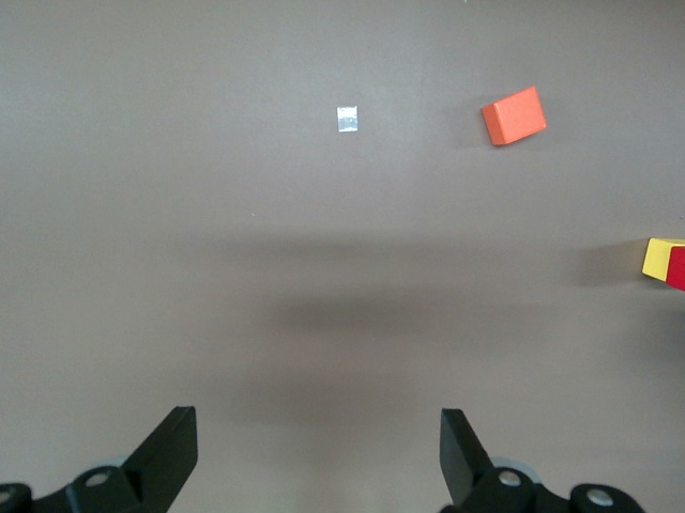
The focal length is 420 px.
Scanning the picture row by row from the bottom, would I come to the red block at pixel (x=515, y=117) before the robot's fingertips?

No.

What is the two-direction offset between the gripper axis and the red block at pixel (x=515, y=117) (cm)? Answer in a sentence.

Shift 20.3 cm right and 19.9 cm up.

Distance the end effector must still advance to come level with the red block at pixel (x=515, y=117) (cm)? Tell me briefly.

Something like 32.5 cm.

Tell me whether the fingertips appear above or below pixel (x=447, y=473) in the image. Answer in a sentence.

The fingertips appear above pixel (x=447, y=473) in the image.

